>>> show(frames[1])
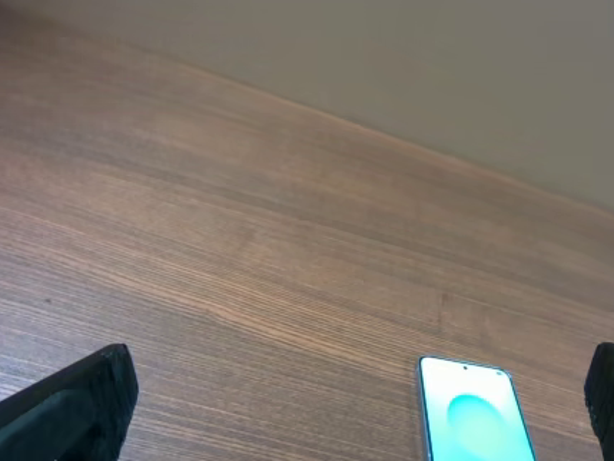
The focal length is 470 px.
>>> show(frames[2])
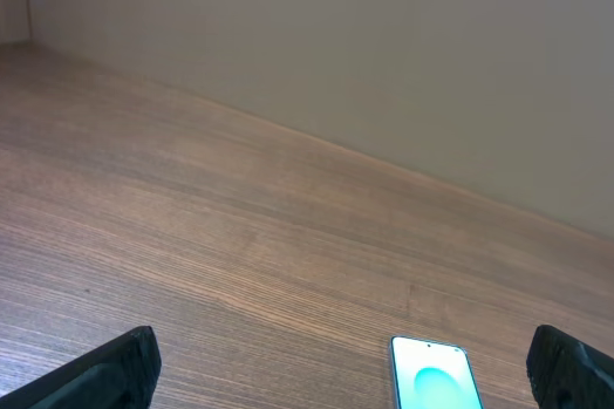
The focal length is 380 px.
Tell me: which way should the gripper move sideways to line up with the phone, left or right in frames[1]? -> right
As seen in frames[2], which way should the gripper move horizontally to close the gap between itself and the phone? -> right
